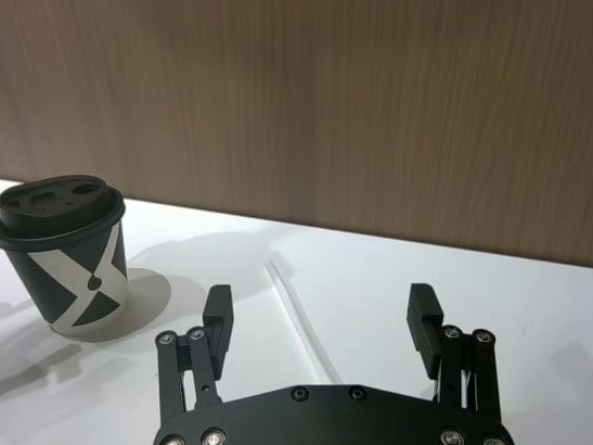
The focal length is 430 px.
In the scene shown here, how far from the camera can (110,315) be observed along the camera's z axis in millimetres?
335

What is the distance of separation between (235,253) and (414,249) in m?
0.178

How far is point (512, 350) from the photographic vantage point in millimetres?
313

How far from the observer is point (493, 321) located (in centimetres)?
33.8

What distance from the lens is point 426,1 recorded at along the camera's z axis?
1.077ft

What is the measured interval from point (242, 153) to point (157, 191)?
13.5 cm

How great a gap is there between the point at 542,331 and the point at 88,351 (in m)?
0.343

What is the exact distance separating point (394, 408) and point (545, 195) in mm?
335

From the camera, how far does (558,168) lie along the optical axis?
1.177ft

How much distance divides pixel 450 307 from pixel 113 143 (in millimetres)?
414

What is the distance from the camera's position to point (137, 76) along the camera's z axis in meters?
0.449

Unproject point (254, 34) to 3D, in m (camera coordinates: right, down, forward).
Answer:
(-0.039, -0.174, 0.387)

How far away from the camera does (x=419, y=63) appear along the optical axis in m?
0.353

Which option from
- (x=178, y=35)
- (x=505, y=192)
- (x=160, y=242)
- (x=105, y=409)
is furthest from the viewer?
(x=160, y=242)

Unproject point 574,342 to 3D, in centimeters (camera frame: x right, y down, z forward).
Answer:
(20.6, 8.9, 31.8)

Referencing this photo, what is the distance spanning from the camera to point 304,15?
1.194 feet

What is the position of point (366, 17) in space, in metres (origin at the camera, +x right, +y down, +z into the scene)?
(0.059, -0.171, 0.348)

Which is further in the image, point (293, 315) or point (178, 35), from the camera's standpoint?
point (178, 35)

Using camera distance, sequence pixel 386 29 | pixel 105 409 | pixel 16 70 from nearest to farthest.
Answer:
pixel 105 409
pixel 386 29
pixel 16 70

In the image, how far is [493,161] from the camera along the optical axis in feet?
1.226

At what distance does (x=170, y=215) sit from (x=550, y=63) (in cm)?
40.5

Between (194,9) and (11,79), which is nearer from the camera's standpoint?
(194,9)
